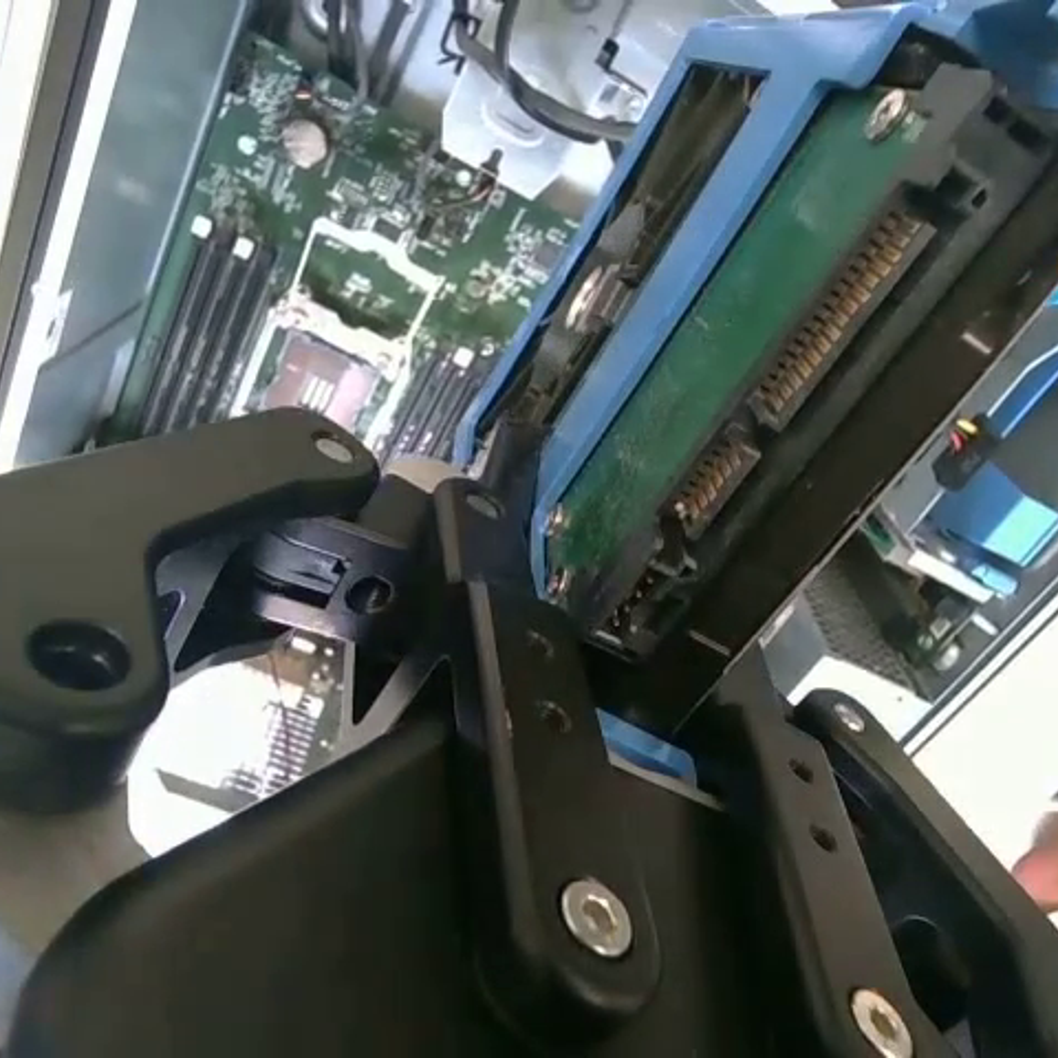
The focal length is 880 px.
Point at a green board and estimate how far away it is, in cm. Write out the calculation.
Location: (810, 219)
Opposite edges: (572, 578), (865, 138)
Size in the image = sqrt((865 - 572)**2 + (578 - 138)**2) = 529 px
Actual size ~ 6.1 cm
Depth = focal length * actual size / size in the image = 880 * 6.1 / 529 = 10.1 cm
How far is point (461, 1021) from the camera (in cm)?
6.2
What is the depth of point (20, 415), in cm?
33.1
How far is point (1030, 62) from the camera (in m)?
0.08
